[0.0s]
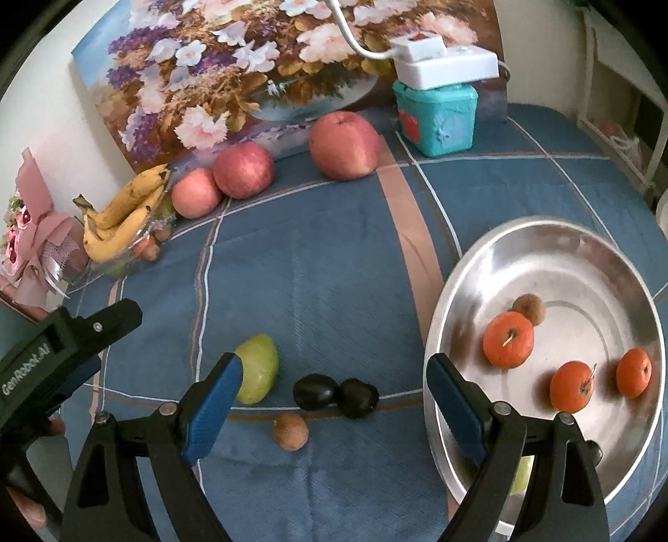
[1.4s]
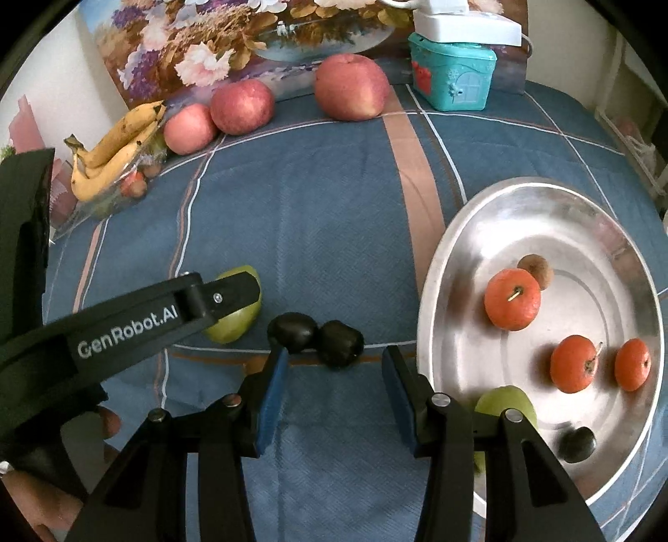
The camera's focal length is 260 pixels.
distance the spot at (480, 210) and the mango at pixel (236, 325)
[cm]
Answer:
16.4 centimetres
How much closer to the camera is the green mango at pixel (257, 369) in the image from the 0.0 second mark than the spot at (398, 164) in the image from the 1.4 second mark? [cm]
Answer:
2.4 centimetres
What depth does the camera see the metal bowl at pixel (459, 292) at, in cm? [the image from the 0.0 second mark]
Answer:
14.9 centimetres
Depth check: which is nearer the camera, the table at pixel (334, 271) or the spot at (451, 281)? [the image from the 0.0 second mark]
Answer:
the spot at (451, 281)
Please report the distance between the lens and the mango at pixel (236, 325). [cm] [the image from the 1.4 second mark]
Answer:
14.7 centimetres
